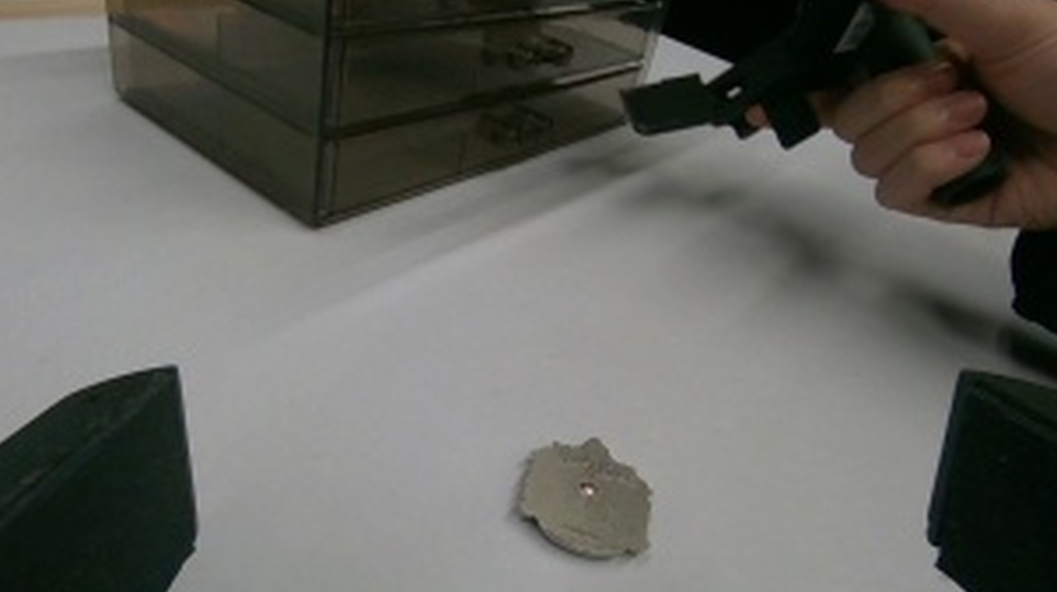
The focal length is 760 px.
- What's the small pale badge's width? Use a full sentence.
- The breadth of the small pale badge is about 34 millimetres.
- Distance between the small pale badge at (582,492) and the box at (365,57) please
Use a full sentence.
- Going straight from the small pale badge at (582,492) to the box at (365,57) covers 159 millimetres.
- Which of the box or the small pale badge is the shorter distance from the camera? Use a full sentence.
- In this photo, of the box and the small pale badge, the one closer to the camera is the small pale badge.
